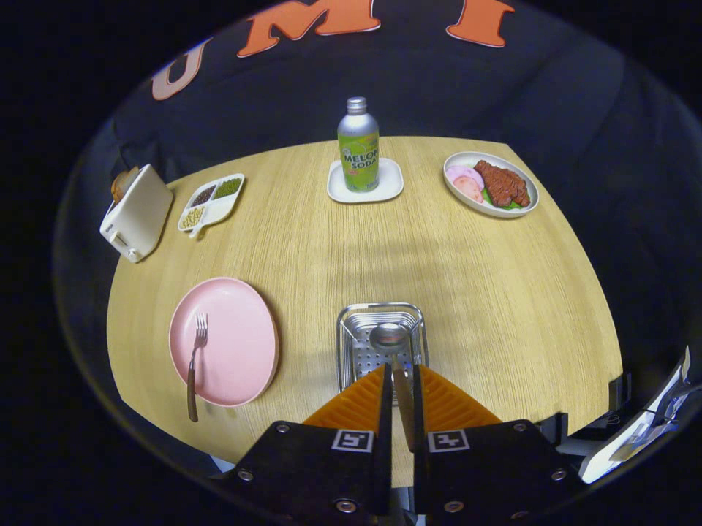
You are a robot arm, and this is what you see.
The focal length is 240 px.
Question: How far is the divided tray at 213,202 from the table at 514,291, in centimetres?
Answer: 59.8

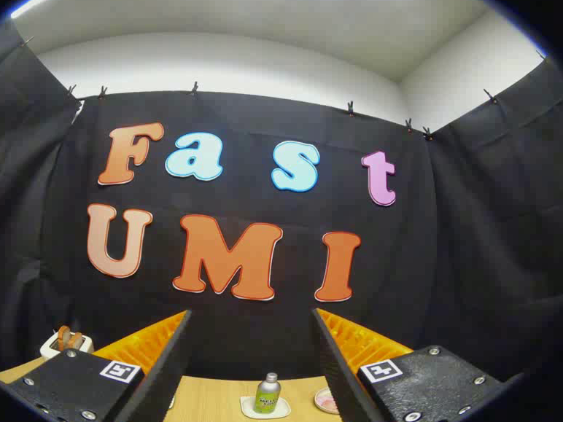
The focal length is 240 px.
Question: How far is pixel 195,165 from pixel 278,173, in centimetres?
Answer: 31.7

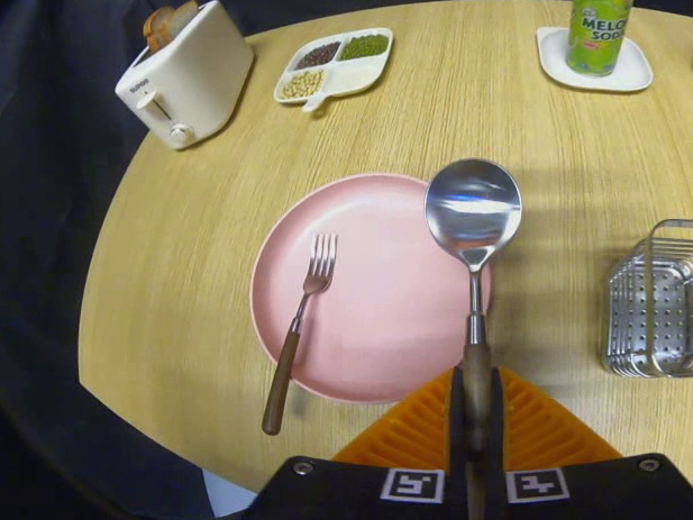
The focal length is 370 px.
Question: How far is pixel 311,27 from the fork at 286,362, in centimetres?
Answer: 64.6

